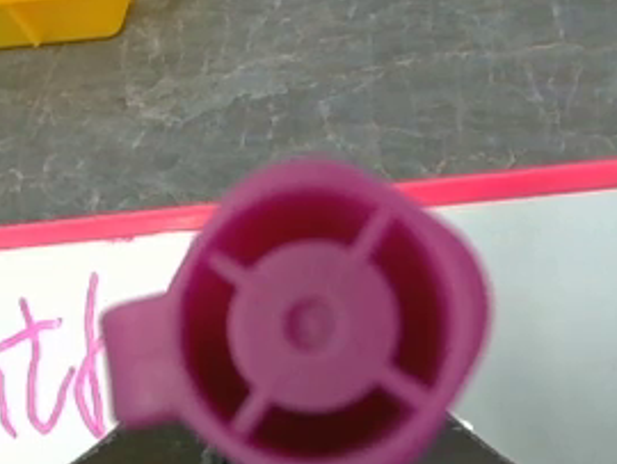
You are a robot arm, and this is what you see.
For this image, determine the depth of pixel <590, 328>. About 18.6 centimeters.
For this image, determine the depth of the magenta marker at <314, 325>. About 6.3 centimeters.
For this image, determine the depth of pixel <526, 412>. About 19.1 centimeters.
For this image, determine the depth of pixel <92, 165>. About 48.7 centimeters.
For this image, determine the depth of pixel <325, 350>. About 6.3 centimeters.
